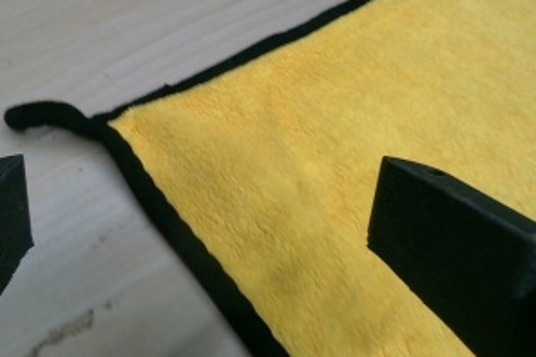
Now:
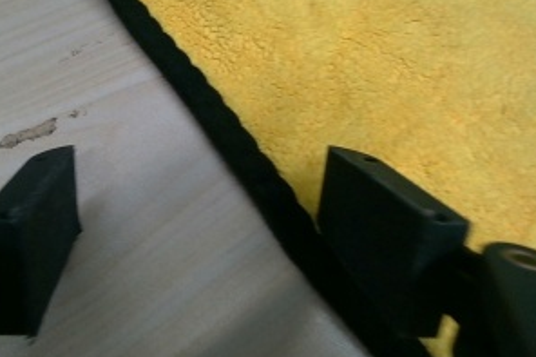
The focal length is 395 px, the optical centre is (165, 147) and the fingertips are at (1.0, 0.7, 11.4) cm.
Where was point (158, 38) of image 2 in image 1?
[176, 225]
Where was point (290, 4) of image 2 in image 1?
[282, 184]
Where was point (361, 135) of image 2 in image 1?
[355, 315]
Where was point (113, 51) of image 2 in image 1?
[136, 236]
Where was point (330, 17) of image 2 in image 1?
[315, 195]
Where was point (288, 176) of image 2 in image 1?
out of view
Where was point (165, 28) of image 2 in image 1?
[181, 213]
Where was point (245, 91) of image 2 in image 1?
[254, 276]
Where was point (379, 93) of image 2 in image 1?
[365, 270]
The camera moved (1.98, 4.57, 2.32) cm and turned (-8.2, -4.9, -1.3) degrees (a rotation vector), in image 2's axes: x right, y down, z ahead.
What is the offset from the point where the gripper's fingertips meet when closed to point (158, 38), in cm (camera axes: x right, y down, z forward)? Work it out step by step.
In image 1: (176, 225)
Lens distortion: small
Corrected for the turn = (176, 225) rotated by (8.2, 4.9, 1.3) degrees = (208, 168)
Disparity in y = 168 - 38 = 130 px
Pixels from centre = 168 - 147 = 21 px
Depth = (focal length · move down - pixels from centre · move ahead) / disparity = (395 · 4.57 - 21 · 2.32) / 130 = (1805.15 - 48.72) / 130 = 1756.43 / 130 = 13.5 cm
Right of the camera = (x - centre x) · depth / focal length = (158 - 165) · 13.5 / 395 = -0.2 cm
Down from the camera = (y - centre y) · depth / focal length = (38 - 147) · 13.5 / 395 = -3.7 cm
From the fingertips = (right, down, depth) - fingertips = (-0.2, -3.7, 13.5) - (1.0, 0.7, 11.4) = (-1.2, -4.4, 2.1) cm
Between the fingers? no
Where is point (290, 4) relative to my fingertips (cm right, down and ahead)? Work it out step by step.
In image 1: (282, 184)
Lens distortion: small
Corrected for the turn = (282, 184) rotated by (8.2, 4.9, 1.3) degrees = (319, 131)
Disparity in y = 131 - 4 = 127 px
Pixels from centre = 131 - 147 = -16 px
Depth = (focal length · move down - pixels from centre · move ahead) / disparity = (395 · 4.57 - (-16) · 2.32) / 127 = (1805.15 - (-37.12)) / 127 = 1842.27 / 127 = 14.5 cm
Right of the camera = (x - centre x) · depth / focal length = (290 - 165) · 14.5 / 395 = 4.6 cm
Down from the camera = (y - centre y) · depth / focal length = (4 - 147) · 14.5 / 395 = -5.2 cm
From the fingertips = (right, down, depth) - fingertips = (4.6, -5.2, 14.5) - (1.0, 0.7, 11.4) = (3.6, -5.9, 3.1) cm
Between the fingers? no
